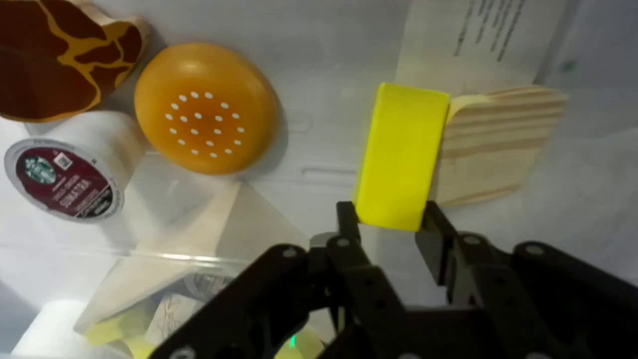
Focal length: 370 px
1. Which side of the frame, right or left, holds the toy bun?
a: left b: right
a
2. After the wrist spins the camera half a turn around its viewing axis, where would the coffee pod be relative to the toy bun: right or left?
a: right b: left
a
3. Between the coffee pod and the yellow block near (404, 154), which would min() with key set to pixel x return, the coffee pod or the yellow block near (404, 154)?
a: the yellow block b: the coffee pod
b
